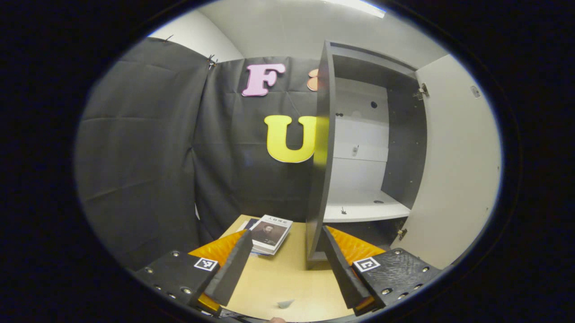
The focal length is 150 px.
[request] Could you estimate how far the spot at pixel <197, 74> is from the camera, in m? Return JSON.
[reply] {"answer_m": 0.71}
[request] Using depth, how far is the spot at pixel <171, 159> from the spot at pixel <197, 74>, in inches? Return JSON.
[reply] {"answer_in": 29}
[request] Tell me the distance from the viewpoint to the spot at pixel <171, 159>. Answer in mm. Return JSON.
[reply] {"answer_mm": 637}
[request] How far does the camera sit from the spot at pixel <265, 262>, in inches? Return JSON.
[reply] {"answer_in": 19}
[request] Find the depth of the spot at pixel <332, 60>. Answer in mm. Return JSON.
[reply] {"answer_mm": 290}
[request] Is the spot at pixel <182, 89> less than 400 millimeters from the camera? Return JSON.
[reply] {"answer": false}
